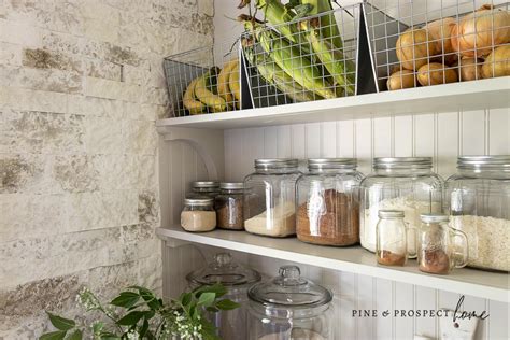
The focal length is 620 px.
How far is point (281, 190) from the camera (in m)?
1.42
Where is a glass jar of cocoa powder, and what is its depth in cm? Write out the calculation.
Pixel: (328, 202)
Opposite edges: (325, 244), (333, 158)
Size in pixels = √((333 - 325)² + (244 - 158)²) = 86 px
Actual size ≈ 18.0 cm
Distance = focal length × actual size / size in pixels = 620 × 18.0 / 86 = 129.8 cm
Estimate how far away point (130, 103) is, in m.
1.48
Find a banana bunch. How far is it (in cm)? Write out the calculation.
Pixel: (214, 90)
Opposite edges: (186, 108), (238, 75)
Size in pixels = √((238 - 186)² + (108 - 75)²) = 62 px
Actual size ≈ 14.4 cm
Distance = focal length × actual size / size in pixels = 620 × 14.4 / 62 = 144.0 cm
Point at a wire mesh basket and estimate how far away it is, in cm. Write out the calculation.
Pixel: (204, 80)
Opposite edges: (169, 96), (239, 64)
Size in pixels = √((239 - 169)² + (96 - 64)²) = 77 px
Actual size ≈ 18.9 cm
Distance = focal length × actual size / size in pixels = 620 × 18.9 / 77 = 152.2 cm
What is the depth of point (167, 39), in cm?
156.4
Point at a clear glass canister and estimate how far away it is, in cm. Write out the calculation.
Pixel: (398, 194)
Opposite edges: (359, 226), (431, 167)
Size in pixels = √((431 - 359)² + (226 - 167)²) = 93 px
Actual size ≈ 18.4 cm
Distance = focal length × actual size / size in pixels = 620 × 18.4 / 93 = 122.7 cm
